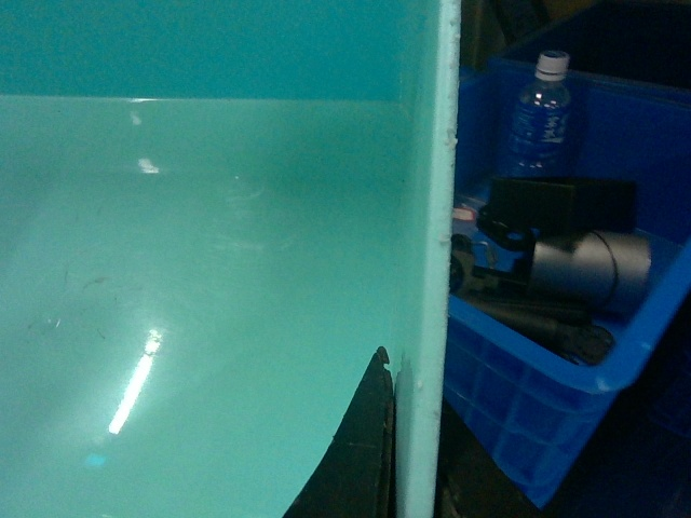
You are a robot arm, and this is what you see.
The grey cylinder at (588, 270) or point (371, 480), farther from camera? Looks like the grey cylinder at (588, 270).
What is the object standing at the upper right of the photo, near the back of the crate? A plastic bottle
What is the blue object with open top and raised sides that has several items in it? It is a plastic crate or bin.
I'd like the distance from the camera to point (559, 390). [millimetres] Around 255 mm.
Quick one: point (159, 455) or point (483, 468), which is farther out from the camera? Point (159, 455) is the more distant one.
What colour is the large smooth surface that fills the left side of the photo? It is a pale turquoise green.
